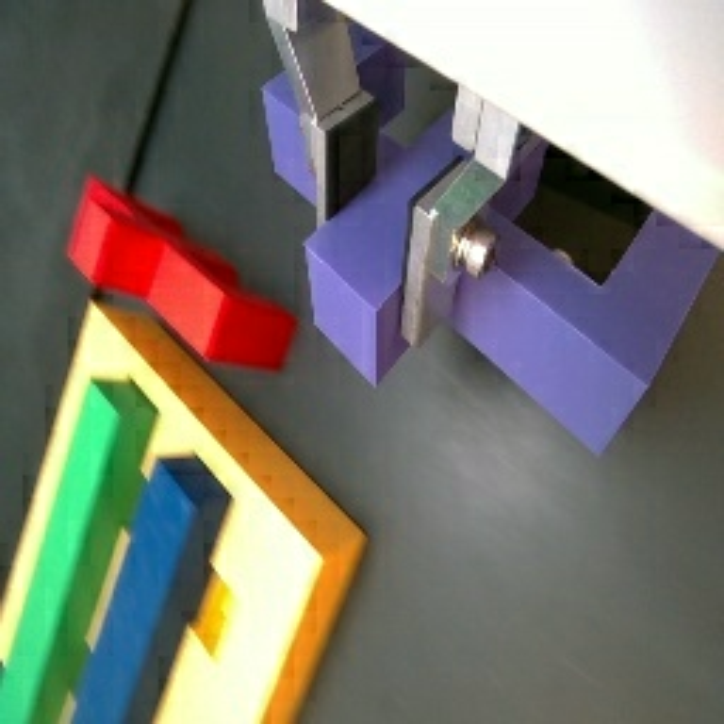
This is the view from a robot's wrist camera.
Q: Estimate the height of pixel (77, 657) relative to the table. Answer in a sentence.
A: It's 2 in up.
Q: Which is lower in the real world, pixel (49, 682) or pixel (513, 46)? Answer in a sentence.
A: It's pixel (49, 682).
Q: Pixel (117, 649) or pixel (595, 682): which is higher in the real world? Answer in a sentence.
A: Pixel (117, 649) is higher.
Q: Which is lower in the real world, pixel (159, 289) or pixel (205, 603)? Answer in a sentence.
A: It's pixel (205, 603).
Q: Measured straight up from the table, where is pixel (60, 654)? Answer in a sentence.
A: It's 3 in up.
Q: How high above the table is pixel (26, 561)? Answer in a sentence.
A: It's 2 in up.
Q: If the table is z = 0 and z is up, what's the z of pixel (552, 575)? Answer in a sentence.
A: It's 0 in up.
